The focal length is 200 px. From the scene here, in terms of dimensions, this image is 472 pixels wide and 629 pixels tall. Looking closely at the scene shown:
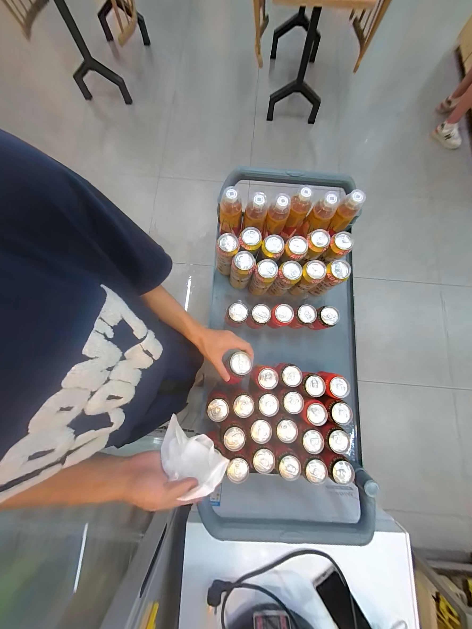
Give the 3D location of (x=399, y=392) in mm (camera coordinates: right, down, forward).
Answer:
(1182, 566, 1452)

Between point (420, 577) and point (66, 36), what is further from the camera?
point (66, 36)

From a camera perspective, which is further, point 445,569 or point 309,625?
point 445,569

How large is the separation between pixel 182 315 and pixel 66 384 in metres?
0.273

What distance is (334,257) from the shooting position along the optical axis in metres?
0.578

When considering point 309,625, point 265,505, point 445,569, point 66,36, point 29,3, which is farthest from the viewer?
point 66,36

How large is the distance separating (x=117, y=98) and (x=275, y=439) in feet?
9.254

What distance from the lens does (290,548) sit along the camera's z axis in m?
0.559

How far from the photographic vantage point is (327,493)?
2.361ft

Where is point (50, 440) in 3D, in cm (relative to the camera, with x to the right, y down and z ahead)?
(-20.4, 13.8, 22.0)

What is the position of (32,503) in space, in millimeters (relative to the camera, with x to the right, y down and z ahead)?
(-304, 281, 298)

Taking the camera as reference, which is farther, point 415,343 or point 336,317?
point 415,343

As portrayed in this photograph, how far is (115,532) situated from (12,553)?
24.0cm

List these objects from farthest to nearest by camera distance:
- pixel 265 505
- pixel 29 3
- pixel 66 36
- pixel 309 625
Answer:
pixel 66 36 → pixel 29 3 → pixel 265 505 → pixel 309 625

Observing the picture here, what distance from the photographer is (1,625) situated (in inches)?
16.14

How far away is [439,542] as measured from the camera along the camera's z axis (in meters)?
1.215

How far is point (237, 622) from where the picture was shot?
50.6 centimetres

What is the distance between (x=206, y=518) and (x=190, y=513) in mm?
167

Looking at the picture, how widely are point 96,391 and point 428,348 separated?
203.3 cm

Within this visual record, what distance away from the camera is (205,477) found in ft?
1.167

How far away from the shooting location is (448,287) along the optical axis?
5.202 ft

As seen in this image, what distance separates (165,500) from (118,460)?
104 millimetres

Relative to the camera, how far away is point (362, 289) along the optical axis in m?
1.533
